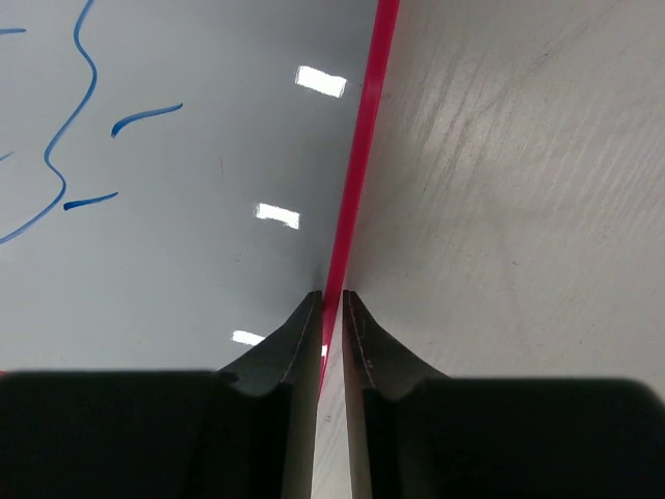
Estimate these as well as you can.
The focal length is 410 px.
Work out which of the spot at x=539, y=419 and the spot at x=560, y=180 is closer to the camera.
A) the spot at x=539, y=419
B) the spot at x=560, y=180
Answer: A
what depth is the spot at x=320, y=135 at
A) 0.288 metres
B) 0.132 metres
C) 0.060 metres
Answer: B
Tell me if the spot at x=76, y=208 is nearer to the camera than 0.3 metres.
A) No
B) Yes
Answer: B
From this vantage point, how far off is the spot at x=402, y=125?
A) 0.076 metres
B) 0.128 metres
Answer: B
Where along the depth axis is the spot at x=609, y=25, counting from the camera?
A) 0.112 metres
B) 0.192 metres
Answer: A
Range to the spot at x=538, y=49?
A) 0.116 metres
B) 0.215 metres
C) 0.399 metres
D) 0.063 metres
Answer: A
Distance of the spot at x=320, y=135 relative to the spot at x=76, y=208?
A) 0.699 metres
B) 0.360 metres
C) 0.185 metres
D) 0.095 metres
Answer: D
